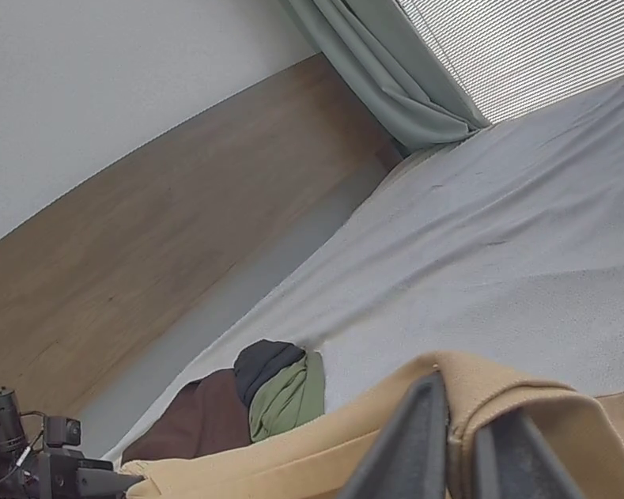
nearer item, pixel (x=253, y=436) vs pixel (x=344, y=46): pixel (x=253, y=436)
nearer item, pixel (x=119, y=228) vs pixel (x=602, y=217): pixel (x=602, y=217)
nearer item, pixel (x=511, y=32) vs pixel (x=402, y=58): pixel (x=511, y=32)
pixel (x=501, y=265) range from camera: 48.5 cm
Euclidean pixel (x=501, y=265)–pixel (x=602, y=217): 14.2 cm
